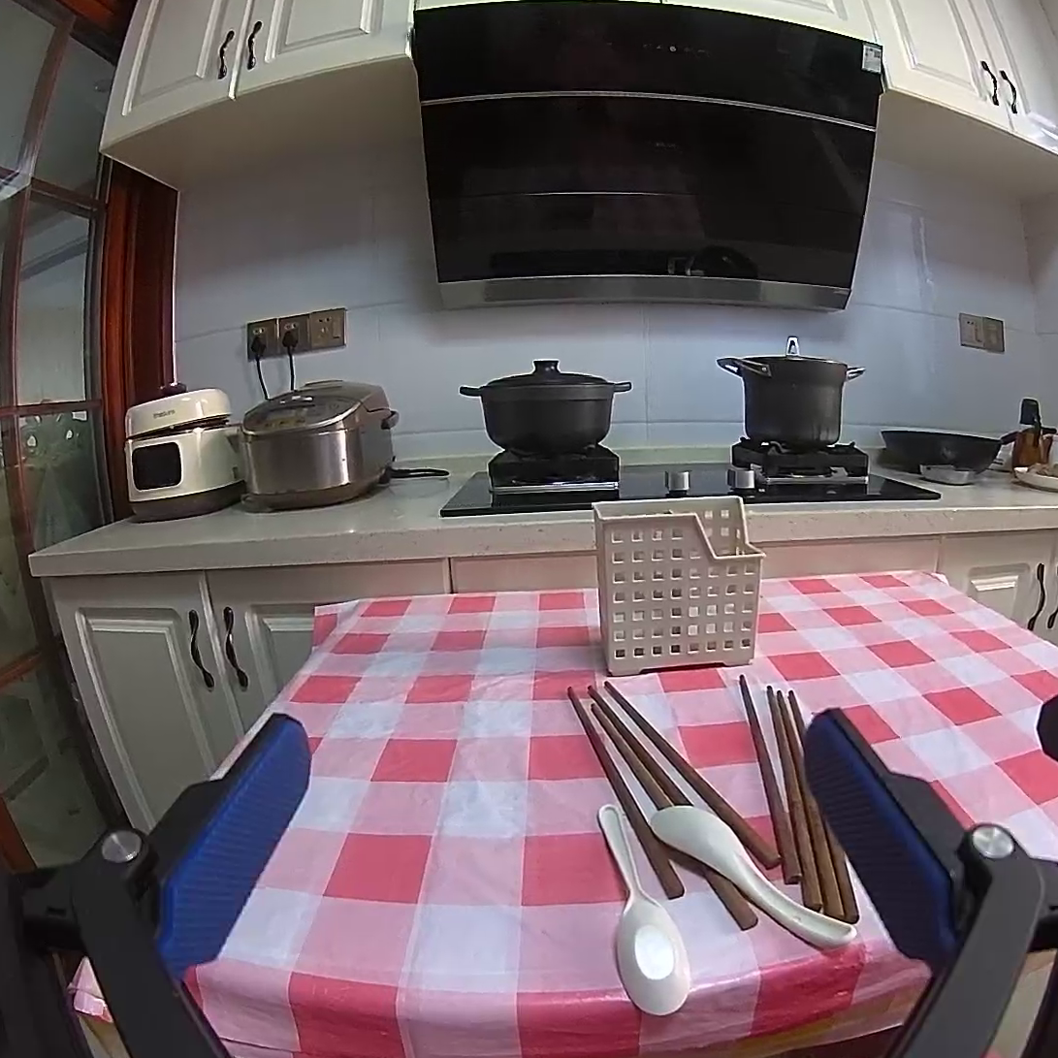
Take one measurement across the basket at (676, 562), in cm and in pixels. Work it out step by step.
Physical span: about 14.5 cm
Opposite edges: (599, 589), (759, 579)
Span in pixels = sqrt((759 - 599)^2 + (589 - 579)^2) = 160 px
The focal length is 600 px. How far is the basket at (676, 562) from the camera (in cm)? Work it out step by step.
Distance = focal length * physical span / span in pixels = 600 * 14.5 / 160 = 54.4 cm
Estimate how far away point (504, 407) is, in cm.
96.6
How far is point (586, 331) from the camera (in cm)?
127.0
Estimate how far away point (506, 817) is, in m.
0.35
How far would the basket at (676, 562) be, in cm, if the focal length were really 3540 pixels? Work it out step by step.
Distance = focal length * physical span / span in pixels = 3540 * 14.5 / 160 = 320.8 cm
